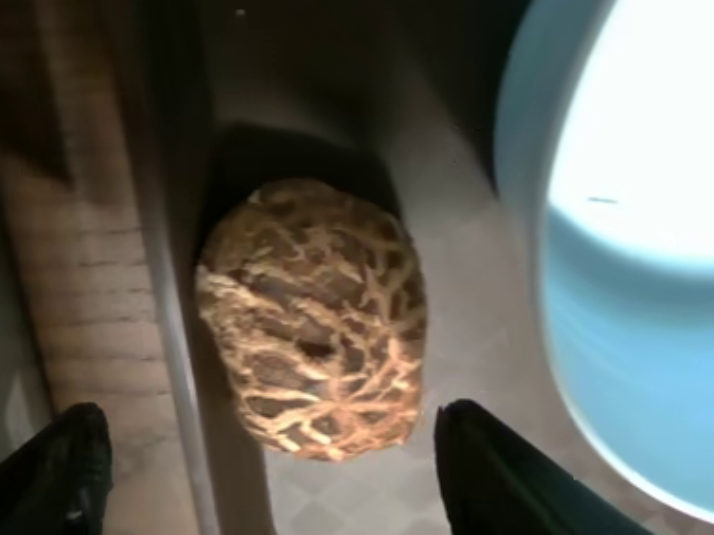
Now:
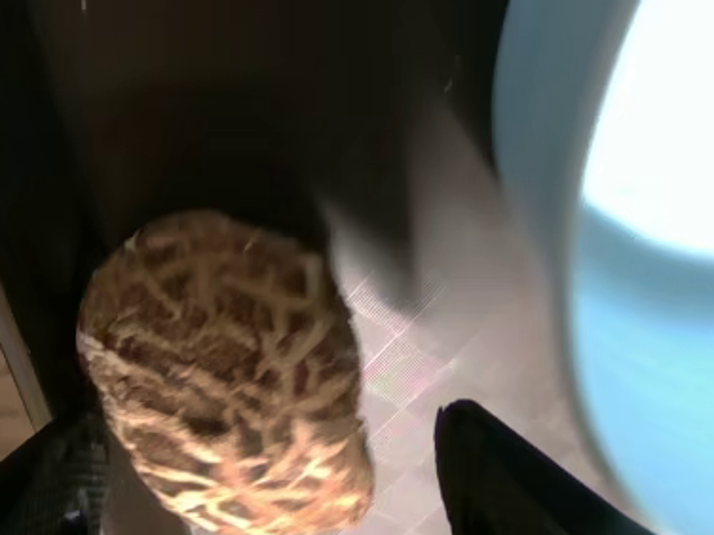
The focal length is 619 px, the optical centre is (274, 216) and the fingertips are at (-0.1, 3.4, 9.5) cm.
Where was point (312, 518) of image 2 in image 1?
[383, 431]
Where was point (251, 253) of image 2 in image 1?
[352, 208]
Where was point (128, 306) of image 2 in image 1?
[260, 247]
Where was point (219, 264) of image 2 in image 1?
[330, 216]
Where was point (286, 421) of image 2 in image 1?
[384, 340]
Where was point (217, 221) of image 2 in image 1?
[321, 184]
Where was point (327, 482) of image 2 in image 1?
[405, 394]
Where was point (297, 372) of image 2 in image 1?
[392, 301]
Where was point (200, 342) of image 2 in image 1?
[318, 277]
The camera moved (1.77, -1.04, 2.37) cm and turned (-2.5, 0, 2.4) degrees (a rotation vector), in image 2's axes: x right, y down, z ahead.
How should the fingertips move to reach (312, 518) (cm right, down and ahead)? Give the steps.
Same point in image 1: (383, 431)
Lens distortion: small
Without the rotation = (383, 431) rotated by (2.5, 0, -2.4) degrees = (390, 397)
Parallax in y = 397 - 518 = -121 px
Pixels from centre = 397 - 216 = 181 px
Depth = (focal length · move down - pixels from centre · move ahead) / parallax = (619 · (-1.04) - 181 · 2.37) / (-121) = (-643.76 - 428.97) / (-121) = -1072.73 / (-121) = 8.9 cm
Right of the camera = (x - centre x) · depth / focal length = (312 - 274) · 8.9 / 619 = 0.5 cm
Down from the camera = (y - centre y) · depth / focal length = (518 - 216) · 8.9 / 619 = 4.3 cm
Offset = (right, down, depth) - fingertips = (0.5, 4.3, 8.9) - (-0.1, 3.4, 9.5) = (0.6, 0.9, -0.6) cm
Between the fingers? yes
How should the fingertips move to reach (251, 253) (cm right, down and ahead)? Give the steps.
Same point in image 1: (352, 208)
Lens distortion: small
Without the rotation = (352, 208) rotated by (2.5, 0, -2.4) degrees = (351, 178)
Parallax in x = 351 - 251 = 100 px
Pixels from centre = 351 - 274 = 77 px
Depth = (focal length · move right - pixels from centre · move ahead) / parallax = (619 · 1.77 - 77 · 2.37) / 100 = (1095.63 - 182.49) / 100 = 913.14 / 100 = 9.1 cm
Right of the camera = (x - centre x) · depth / focal length = (251 - 274) · 9.1 / 619 = -0.3 cm
Down from the camera = (y - centre y) · depth / focal length = (253 - 216) · 9.1 / 619 = 0.5 cm
Offset = (right, down, depth) - fingertips = (-0.3, 0.5, 9.1) - (-0.1, 3.4, 9.5) = (-0.2, -2.9, -0.4) cm
Between the fingers? no
